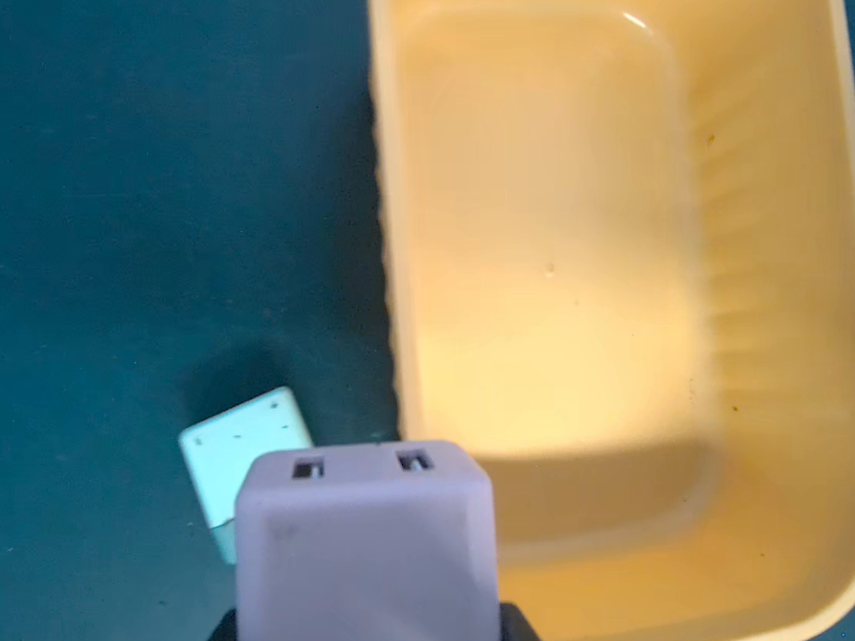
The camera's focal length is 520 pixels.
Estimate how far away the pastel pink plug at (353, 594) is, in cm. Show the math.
Actual size ≈ 3.8 cm
Endpoints: (237, 597), (498, 591)
Size in pixels = √((498 - 237)² + (597 - 591)²) = 261 px
Depth = focal length × actual size / size in pixels = 520 × 3.8 / 261 = 7.6 cm
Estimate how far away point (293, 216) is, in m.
0.205
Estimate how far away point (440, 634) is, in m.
0.074
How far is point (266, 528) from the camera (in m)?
0.072
